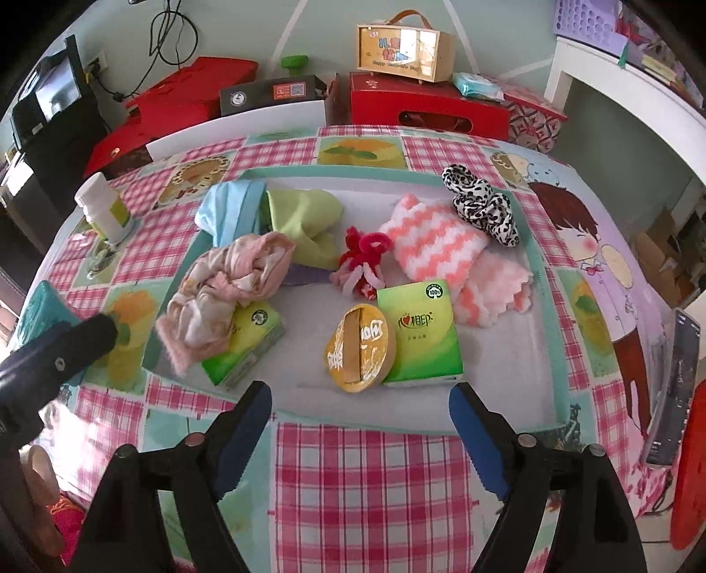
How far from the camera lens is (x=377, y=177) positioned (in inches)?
9.93

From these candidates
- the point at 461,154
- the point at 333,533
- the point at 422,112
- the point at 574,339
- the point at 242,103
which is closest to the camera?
the point at 333,533

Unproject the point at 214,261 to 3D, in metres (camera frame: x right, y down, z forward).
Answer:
(-0.092, -0.032, 0.155)

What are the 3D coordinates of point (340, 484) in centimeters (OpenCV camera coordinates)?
(-1.1, 10.5, 14.0)

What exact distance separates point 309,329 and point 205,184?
277 millimetres

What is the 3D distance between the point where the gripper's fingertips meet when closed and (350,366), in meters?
0.022

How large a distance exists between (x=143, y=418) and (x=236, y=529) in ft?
0.377

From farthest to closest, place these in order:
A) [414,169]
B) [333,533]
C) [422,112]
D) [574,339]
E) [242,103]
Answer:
[422,112] > [242,103] > [414,169] > [574,339] > [333,533]

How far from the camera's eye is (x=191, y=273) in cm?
15.3

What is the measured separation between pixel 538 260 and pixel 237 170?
37.1 cm

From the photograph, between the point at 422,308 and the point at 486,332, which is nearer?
the point at 422,308

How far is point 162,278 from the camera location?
8.74 inches

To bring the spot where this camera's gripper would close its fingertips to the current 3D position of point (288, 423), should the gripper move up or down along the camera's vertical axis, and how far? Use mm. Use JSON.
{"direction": "down", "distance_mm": 36}

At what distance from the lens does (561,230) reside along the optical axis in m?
0.248

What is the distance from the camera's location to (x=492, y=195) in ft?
0.612

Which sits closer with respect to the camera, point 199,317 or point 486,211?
point 199,317

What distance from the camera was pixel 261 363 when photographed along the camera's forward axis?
6.97 inches

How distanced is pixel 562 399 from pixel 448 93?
1.881ft

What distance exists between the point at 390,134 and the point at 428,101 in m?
0.165

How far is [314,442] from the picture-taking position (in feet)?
0.504

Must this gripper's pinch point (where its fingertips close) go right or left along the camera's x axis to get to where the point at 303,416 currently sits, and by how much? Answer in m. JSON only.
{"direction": "left", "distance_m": 0.035}

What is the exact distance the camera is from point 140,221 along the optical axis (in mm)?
278

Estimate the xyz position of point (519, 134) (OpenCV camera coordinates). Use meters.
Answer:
(0.388, -0.426, 0.463)

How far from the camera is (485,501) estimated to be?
0.419 feet

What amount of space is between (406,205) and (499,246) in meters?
0.093

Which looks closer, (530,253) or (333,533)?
(333,533)

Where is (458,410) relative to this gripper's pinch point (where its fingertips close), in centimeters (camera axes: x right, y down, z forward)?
(3.9, 0.3, -3.2)
